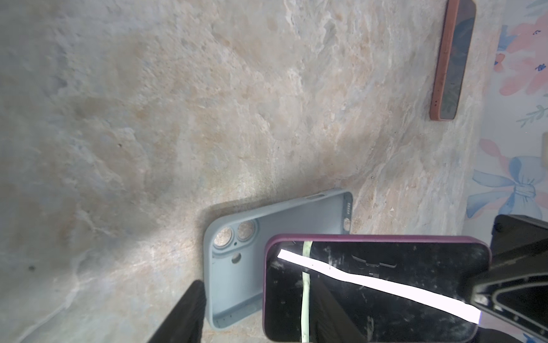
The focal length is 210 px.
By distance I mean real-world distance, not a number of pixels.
The spot at (x=500, y=10) and the spot at (x=335, y=250): distance? Tell me briefly. Answer: roughly 58.4cm
Checking: how far is the spot at (x=500, y=10) from my camera right now? Tell me briefly. Answer: 43.3cm or so.
Depth to the spot at (x=177, y=179), please. Tell me briefly. Answer: Roughly 11.7cm from the viewpoint.
